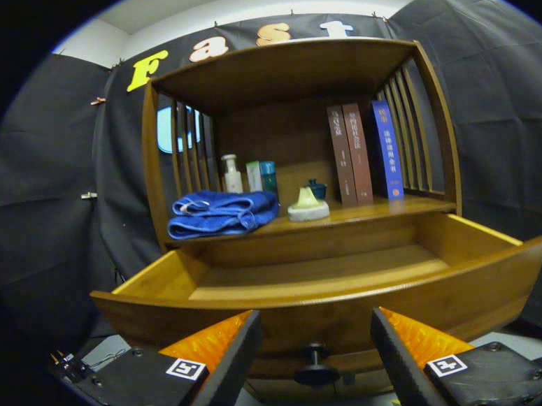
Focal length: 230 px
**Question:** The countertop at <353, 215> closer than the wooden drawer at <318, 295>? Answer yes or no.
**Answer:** no

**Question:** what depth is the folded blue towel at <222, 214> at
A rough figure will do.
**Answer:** 0.38m.

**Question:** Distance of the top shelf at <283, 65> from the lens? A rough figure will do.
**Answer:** Looks like 0.41m.

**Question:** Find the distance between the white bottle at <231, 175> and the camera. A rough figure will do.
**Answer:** About 0.61m.

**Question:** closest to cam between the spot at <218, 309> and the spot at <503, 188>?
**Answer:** Closer: the spot at <218, 309>

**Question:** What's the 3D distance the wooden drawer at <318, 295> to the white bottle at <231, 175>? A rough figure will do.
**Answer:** Straight line: 0.51m.

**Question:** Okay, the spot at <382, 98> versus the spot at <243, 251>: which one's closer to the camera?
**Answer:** The spot at <243, 251> sits closer.

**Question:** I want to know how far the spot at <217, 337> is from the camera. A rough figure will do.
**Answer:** Roughly 0.10m from the viewpoint.

